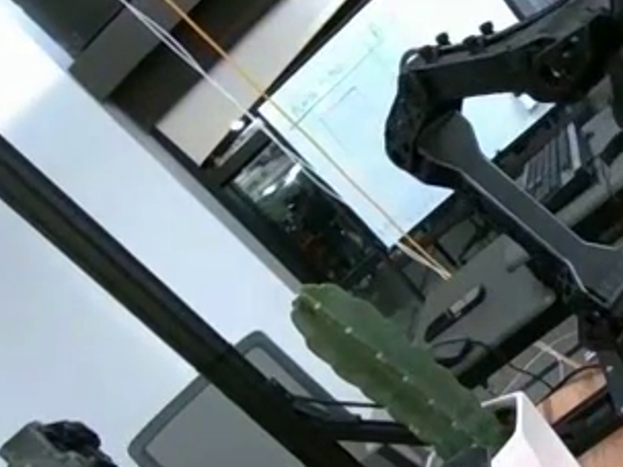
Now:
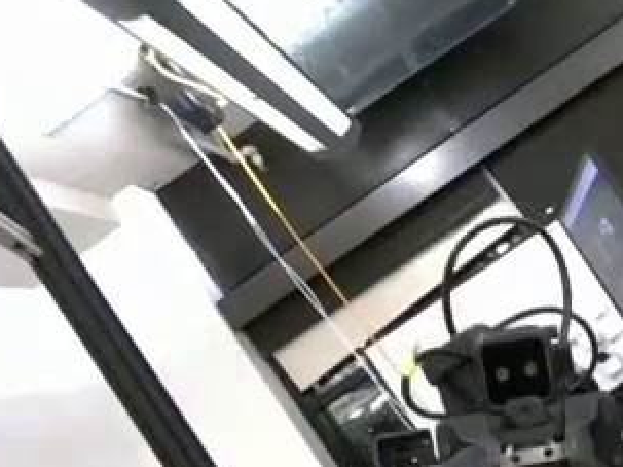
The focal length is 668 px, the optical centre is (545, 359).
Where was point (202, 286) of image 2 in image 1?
[45, 51]
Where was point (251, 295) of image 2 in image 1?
[108, 55]
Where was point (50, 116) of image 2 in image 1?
out of view
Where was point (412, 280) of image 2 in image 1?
[297, 18]
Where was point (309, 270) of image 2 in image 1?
[169, 17]
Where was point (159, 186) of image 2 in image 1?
out of view
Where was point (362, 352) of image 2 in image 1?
[257, 113]
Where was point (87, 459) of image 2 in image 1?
out of view
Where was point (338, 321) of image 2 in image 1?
[220, 78]
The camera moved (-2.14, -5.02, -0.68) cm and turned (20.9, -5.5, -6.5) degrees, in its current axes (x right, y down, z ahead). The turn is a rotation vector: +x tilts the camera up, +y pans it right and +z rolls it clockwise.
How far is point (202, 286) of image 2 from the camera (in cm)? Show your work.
In image 1: (45, 51)
Lens distortion: too large to triangulate
Depth ≈ 368.7 cm
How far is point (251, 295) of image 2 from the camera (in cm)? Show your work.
In image 1: (108, 55)
Lens distortion: too large to triangulate
Depth ≈ 371.6 cm
